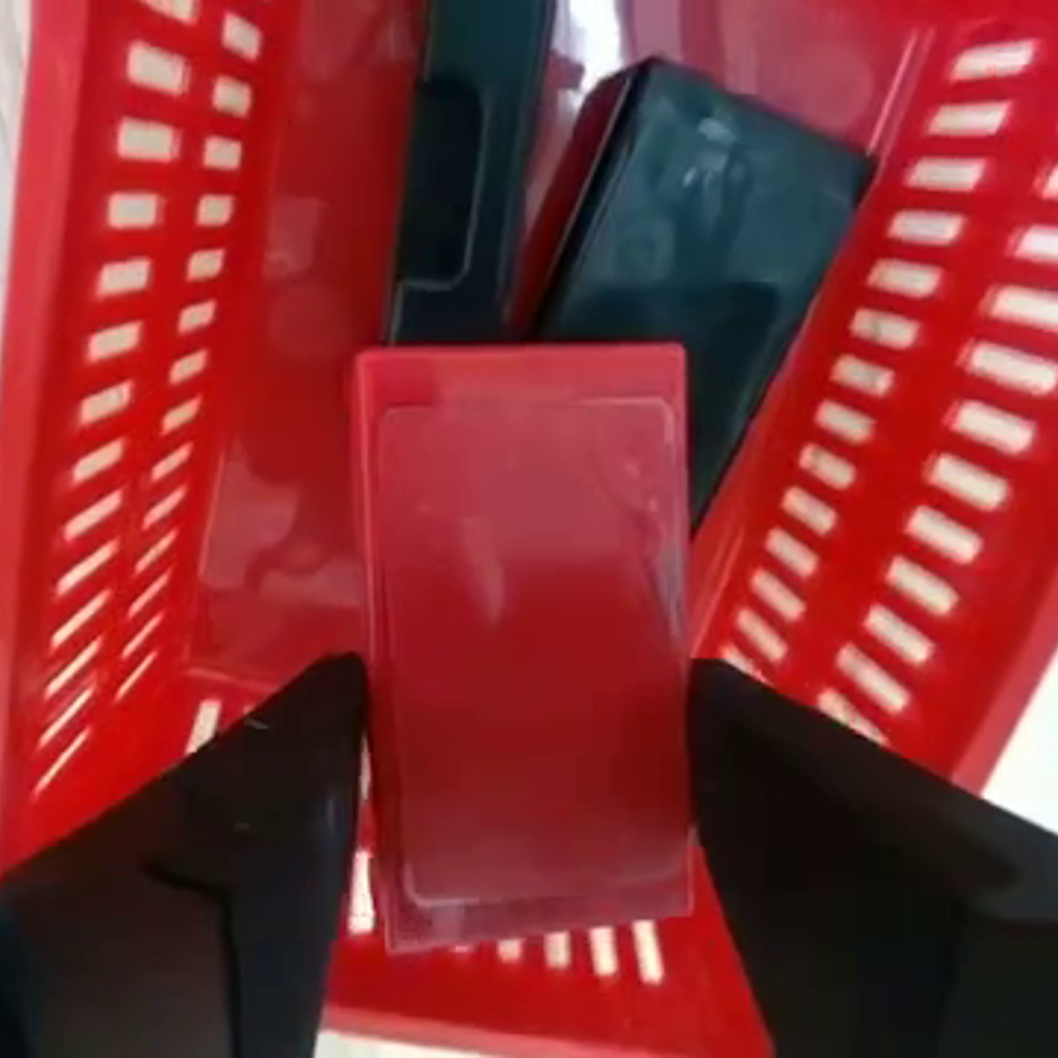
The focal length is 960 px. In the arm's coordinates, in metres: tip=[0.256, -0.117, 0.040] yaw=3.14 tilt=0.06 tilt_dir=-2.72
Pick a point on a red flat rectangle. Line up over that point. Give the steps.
Red flat rectangle: at (527, 636)
Spot straight below the gripper: (524, 698)
Gap right in the image ≈ -0.001 m
Gap up in the image ≈ 0.012 m
Image right, in the arm's axes = (cos(yaw), sin(yaw)) = (cos(3.14), sin(3.14)) = (-1.000, 0.002)
Image up, in the arm's axes = (-sin(yaw), cos(yaw)) = (-0.002, -1.000)
Move = gap right * image right + gap up * image up = -0.001 * (-1.000, 0.002) + 0.012 * (-0.002, -1.000) = (0.001, -0.012) m
Target = tip + move = (0.256, -0.117) + (0.001, -0.012) = (0.257, -0.129) m
Distance to move = sqrt(0.001^2 + (-0.012)^2) = 0.012 m
Lined up before the move (within 0.02 m)? 0.012 < 0.02, so yes
